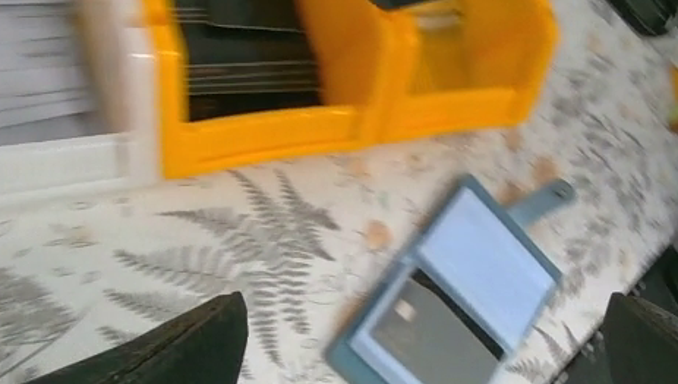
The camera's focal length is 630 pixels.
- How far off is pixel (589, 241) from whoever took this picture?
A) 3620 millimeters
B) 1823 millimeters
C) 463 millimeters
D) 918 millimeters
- C)
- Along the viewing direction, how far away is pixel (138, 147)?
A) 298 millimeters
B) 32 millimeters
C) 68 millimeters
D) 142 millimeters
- A)
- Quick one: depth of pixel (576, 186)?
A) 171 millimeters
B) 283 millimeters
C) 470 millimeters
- C)
